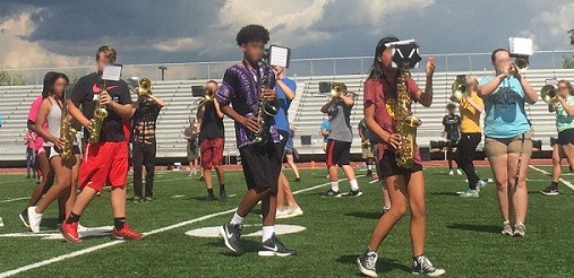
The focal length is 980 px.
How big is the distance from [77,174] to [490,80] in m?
4.49

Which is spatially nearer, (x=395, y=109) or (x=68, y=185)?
(x=395, y=109)

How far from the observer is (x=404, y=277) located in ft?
23.3

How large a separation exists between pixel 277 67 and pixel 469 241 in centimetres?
256

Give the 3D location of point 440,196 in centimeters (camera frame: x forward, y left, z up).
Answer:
(1664, -257, -96)

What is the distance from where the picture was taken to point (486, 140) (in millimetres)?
10216

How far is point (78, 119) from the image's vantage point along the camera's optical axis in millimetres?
9522

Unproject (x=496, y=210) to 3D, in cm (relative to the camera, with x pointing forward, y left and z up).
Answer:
(1324, -278, -96)

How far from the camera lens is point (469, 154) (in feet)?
50.6

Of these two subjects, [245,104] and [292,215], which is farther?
[292,215]

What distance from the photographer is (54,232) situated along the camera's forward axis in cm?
1096

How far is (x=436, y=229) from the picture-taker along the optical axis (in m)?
10.6

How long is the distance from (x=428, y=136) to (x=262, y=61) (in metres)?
35.7

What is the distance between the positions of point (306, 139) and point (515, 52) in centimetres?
3522

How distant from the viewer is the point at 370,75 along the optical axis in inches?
292

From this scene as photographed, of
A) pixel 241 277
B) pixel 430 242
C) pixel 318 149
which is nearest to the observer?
pixel 241 277

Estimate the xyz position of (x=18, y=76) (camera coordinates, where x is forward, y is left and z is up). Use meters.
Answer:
(53.86, 15.02, 3.53)

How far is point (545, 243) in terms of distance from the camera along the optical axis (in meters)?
9.26

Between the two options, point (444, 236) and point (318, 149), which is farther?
point (318, 149)

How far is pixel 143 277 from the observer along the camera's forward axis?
7.16 meters

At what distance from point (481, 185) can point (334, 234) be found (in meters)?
8.02

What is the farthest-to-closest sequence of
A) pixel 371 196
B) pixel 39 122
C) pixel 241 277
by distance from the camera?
1. pixel 371 196
2. pixel 39 122
3. pixel 241 277

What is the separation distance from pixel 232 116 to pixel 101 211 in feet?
22.1
